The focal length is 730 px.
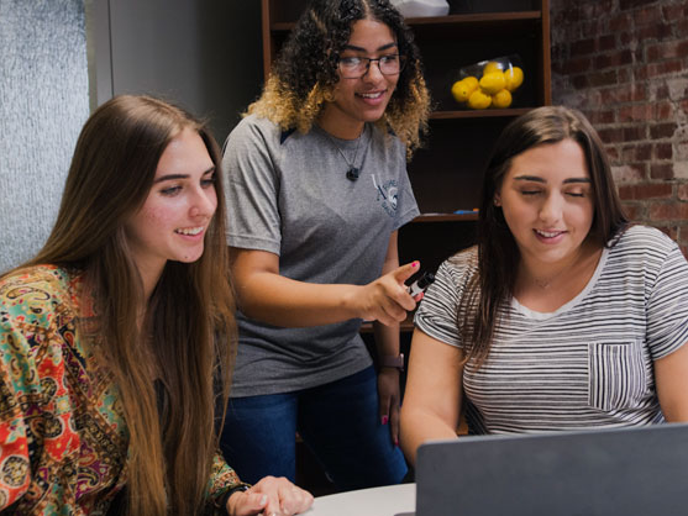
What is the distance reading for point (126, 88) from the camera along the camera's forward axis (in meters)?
2.16

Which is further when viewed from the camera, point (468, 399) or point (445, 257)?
point (445, 257)

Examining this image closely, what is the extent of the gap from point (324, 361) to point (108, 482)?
0.62 m

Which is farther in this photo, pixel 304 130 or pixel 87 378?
pixel 304 130

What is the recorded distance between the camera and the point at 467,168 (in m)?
2.90

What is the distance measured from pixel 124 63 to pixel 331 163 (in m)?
0.88

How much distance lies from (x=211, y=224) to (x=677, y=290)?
85cm

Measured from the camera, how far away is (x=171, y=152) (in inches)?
45.8

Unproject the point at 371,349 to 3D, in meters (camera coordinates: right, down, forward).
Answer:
(0.11, 0.36, 2.82)

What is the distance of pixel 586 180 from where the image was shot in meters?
1.33

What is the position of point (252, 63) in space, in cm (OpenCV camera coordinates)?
(-39, -83, 310)

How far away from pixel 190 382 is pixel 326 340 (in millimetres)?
408

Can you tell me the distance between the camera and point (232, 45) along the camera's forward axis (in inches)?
116

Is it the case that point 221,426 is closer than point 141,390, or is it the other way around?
point 141,390

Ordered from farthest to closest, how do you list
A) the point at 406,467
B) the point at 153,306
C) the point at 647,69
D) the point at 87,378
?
the point at 647,69 → the point at 406,467 → the point at 153,306 → the point at 87,378

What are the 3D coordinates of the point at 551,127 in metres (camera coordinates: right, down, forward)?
(0.39, -0.25, 1.36)

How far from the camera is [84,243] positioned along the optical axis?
3.68 feet

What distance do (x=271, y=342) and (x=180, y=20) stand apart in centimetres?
149

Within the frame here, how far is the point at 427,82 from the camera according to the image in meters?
2.89

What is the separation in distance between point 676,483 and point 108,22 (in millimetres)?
1858

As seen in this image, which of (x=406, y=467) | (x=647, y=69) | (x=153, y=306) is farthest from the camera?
(x=647, y=69)

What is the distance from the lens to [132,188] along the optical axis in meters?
1.12

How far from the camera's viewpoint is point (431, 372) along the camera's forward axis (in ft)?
4.61
